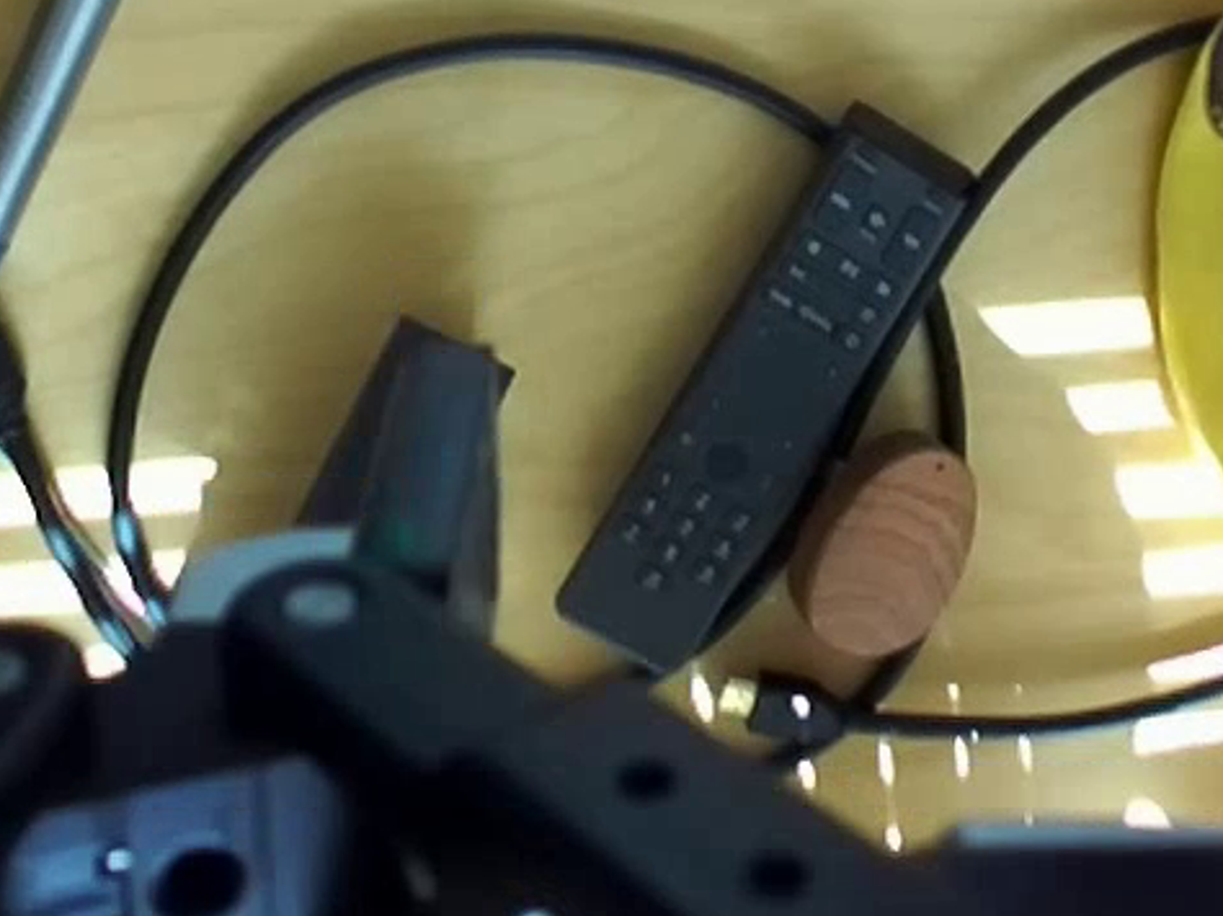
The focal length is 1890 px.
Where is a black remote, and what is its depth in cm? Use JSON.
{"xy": [734, 468], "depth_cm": 57.6}
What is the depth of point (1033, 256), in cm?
60.5
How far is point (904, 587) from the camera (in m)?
0.588
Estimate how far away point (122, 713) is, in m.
0.111
